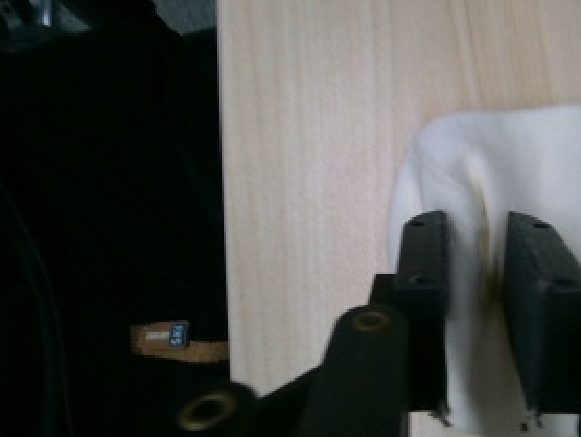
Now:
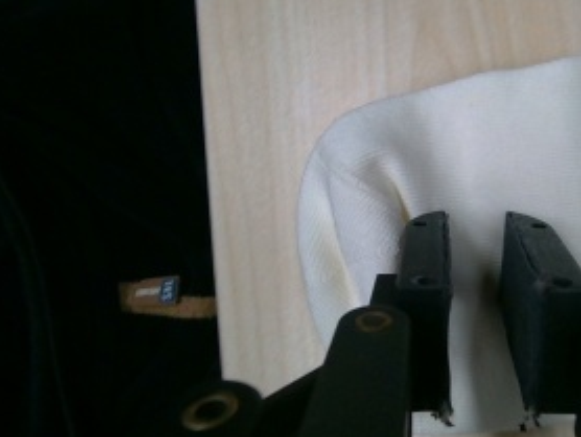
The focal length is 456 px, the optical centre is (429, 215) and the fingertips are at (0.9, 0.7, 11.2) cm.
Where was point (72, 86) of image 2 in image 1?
[93, 135]
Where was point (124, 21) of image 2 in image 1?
[145, 74]
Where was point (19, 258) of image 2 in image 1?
[39, 304]
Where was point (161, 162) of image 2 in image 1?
[175, 209]
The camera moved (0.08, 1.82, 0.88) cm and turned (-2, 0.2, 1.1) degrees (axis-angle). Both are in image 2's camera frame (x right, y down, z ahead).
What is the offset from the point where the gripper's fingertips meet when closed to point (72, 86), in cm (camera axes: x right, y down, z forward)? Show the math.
Match in image 1: (93, 135)
Lens distortion: small
With the camera's turn undone = (93, 135) rotated by (2, -0.2, -1.1) degrees = (87, 125)
Shift in y = 125 - 86 = 39 px
Pixels from centre = 125 - 215 = -90 px
Depth = (focal length * move down - pixels from centre * move ahead) / shift = (456 * 1.82 - (-90) * 0.88) / 39 = (829.92 - (-79.2)) / 39 = 909.12 / 39 = 23.3 cm
Right of the camera ≈ -18.5 cm
Down from the camera ≈ -6.6 cm
From the fingertips = (right, down, depth) - fingertips = (-18.5, -6.6, 23.3) - (0.9, 0.7, 11.2) = (-19.4, -7.3, 12.1) cm
Between the fingers? no
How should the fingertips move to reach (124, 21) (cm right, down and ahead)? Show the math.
Match in image 1: (145, 74)
Lens distortion: small
With the camera's turn undone = (145, 74) rotated by (2, -0.2, -1.1) degrees = (137, 62)
Shift in y = 62 - 21 = 41 px
Pixels from centre = 62 - 215 = -153 px
Depth = (focal length * move down - pixels from centre * move ahead) / shift = (456 * 1.82 - (-153) * 0.88) / 41 = (829.92 - (-134.64)) / 41 = 964.56 / 41 = 23.5 cm
Right of the camera ≈ -15.9 cm
Down from the camera ≈ -10.1 cm
From the fingertips = (right, down, depth) - fingertips = (-15.9, -10.1, 23.5) - (0.9, 0.7, 11.2) = (-16.8, -10.8, 12.3) cm
Between the fingers? no
